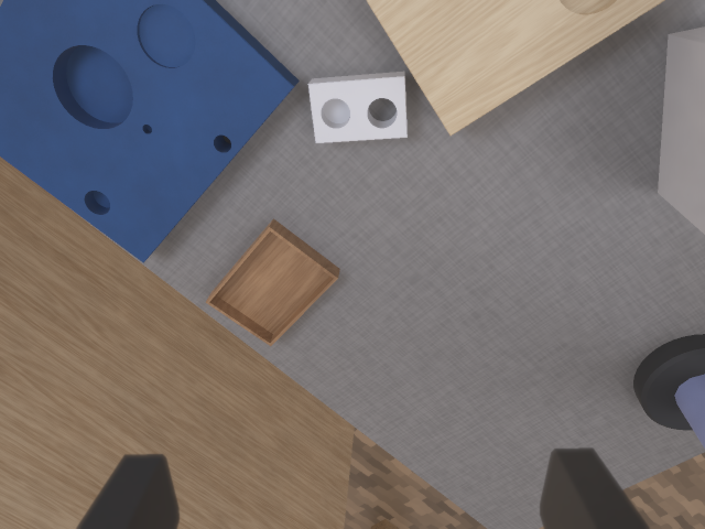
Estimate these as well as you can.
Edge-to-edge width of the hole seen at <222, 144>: 12 millimetres
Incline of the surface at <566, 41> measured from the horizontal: 0 deg
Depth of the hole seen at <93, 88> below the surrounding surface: 16 millimetres
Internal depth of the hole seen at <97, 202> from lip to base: 13 millimetres
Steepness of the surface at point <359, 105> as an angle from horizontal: 0 deg
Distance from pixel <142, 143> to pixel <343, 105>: 139 millimetres
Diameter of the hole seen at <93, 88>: 53 millimetres
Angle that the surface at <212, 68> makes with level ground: 0 deg
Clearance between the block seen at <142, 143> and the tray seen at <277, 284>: 51 millimetres
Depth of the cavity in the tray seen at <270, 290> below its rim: 12 millimetres
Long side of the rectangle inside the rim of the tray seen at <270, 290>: 87 millimetres
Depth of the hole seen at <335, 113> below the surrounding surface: 13 millimetres
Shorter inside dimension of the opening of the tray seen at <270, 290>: 61 millimetres
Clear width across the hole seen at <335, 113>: 19 millimetres
